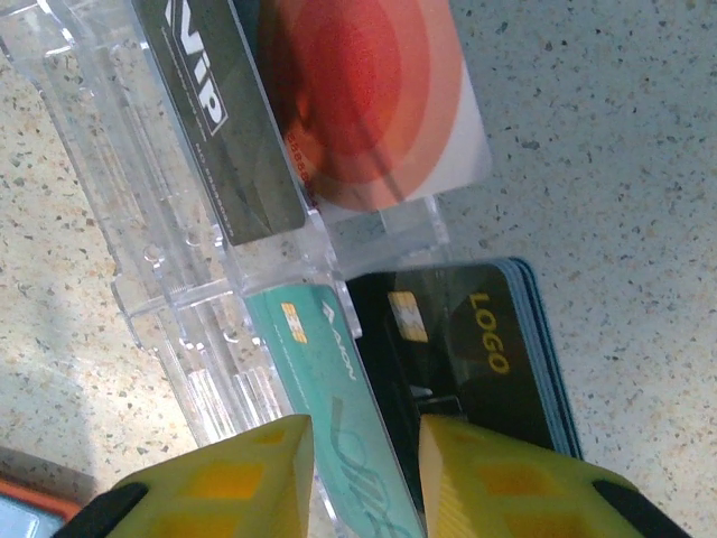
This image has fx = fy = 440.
<question>In terms of distance to the camera, which is greater: the tray near <124, 235> or the surface at <530, 437>?
[a] the surface at <530, 437> [b] the tray near <124, 235></question>
<answer>[b] the tray near <124, 235></answer>
<question>Give me the range from the camera to the surface at <478, 168>.
[a] 1.4 inches [b] 2.8 inches [c] 5.7 inches</question>
<answer>[b] 2.8 inches</answer>
<question>How far away does the surface at <67, 497> sit from the point where this was shot?
[a] 15.2 inches [b] 7.4 inches</question>
<answer>[b] 7.4 inches</answer>
